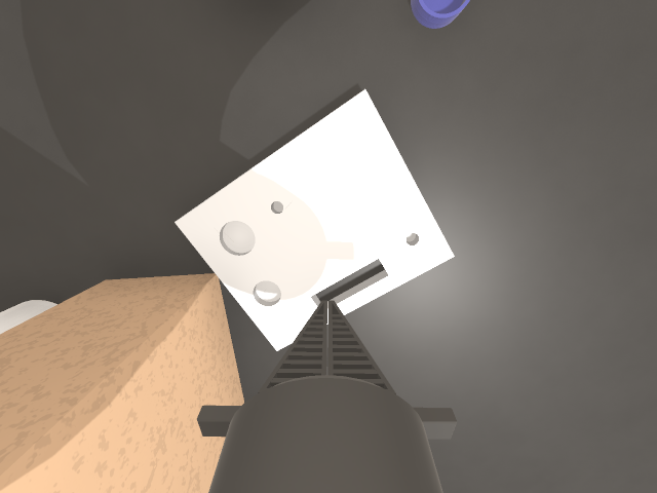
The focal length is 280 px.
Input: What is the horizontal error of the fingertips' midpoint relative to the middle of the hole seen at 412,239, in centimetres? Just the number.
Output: 6.4
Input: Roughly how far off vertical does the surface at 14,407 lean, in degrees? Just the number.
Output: 0
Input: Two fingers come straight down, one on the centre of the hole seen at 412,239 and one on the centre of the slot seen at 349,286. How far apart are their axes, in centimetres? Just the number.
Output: 5.4
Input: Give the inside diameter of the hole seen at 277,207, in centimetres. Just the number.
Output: 0.8
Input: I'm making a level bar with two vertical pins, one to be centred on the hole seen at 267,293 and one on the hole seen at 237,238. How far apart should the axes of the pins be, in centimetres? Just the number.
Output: 4.5
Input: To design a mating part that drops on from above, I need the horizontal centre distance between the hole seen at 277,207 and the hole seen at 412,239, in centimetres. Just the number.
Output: 9.2
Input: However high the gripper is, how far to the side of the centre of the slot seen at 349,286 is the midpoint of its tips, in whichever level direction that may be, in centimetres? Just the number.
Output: 1.4
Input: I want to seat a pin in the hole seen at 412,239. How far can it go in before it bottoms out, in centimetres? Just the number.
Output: 0.9
